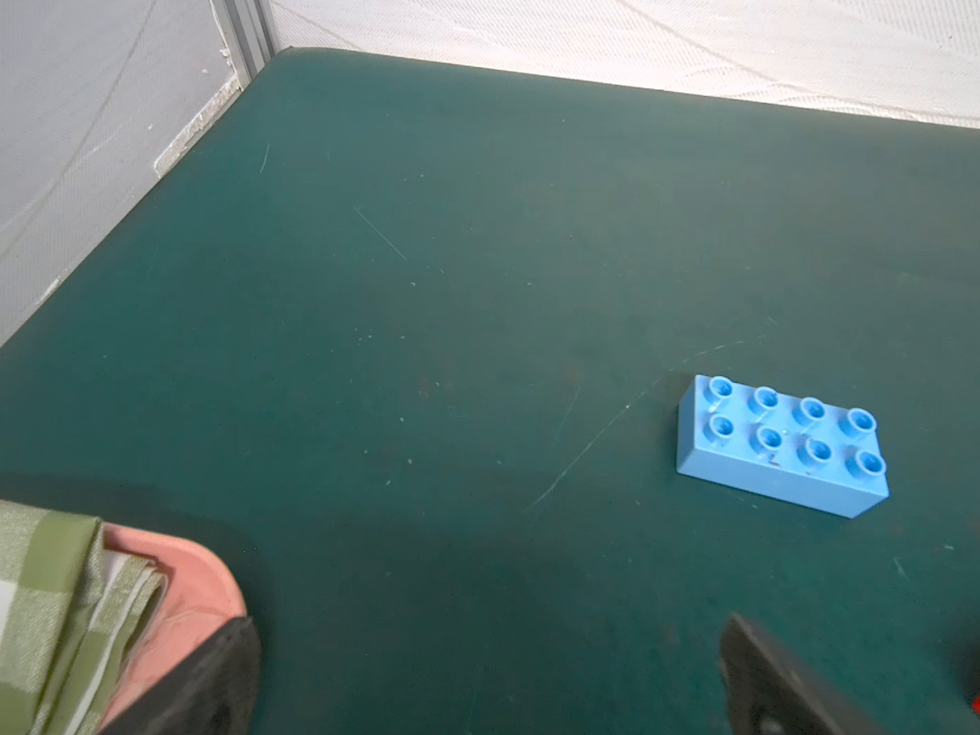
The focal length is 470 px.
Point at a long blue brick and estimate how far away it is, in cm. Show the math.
Pixel: (790, 448)
Opposite edges: (772, 497), (796, 398)
Size in pixels = sqrt((796 - 772)**2 + (497 - 398)**2) = 102 px
Physical size ~ 3.6 cm
Depth = focal length * physical size / size in pixels = 470 * 3.6 / 102 = 16.6 cm
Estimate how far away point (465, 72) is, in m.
0.38
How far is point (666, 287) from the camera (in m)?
0.23
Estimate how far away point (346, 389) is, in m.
0.20
